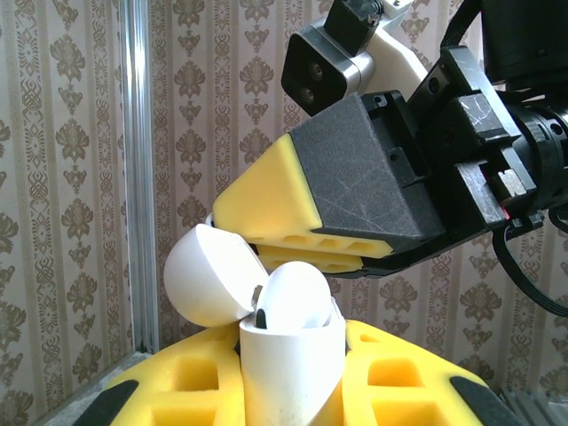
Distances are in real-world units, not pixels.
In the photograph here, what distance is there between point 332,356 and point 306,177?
6.4cm

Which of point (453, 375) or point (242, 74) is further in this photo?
point (242, 74)

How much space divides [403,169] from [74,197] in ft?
2.05

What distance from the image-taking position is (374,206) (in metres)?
0.11

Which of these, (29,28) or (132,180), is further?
(132,180)

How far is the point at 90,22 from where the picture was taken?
0.61 m

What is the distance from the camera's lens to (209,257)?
0.06 metres

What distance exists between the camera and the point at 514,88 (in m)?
0.17

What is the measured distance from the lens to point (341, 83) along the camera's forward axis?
0.17 metres

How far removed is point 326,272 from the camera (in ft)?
0.54

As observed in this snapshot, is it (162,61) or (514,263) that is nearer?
(514,263)

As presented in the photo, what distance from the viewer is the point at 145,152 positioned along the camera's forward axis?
72.3 cm

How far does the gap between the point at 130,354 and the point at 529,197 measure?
2.581ft

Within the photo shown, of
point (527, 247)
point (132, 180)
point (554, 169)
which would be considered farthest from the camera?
point (132, 180)

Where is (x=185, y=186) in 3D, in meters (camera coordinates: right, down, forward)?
(-0.212, -0.056, 0.725)

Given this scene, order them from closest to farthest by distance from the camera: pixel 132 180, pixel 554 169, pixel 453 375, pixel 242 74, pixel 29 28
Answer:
1. pixel 453 375
2. pixel 554 169
3. pixel 29 28
4. pixel 242 74
5. pixel 132 180

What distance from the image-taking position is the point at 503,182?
111 millimetres

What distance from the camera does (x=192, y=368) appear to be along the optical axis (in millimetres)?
69

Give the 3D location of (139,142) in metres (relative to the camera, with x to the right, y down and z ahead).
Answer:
(-0.305, -0.147, 0.713)

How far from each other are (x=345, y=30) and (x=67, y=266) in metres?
0.61

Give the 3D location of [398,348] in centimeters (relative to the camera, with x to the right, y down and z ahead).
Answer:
(2.3, 2.8, 7.2)

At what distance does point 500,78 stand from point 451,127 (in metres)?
0.08

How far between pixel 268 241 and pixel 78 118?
0.62 meters
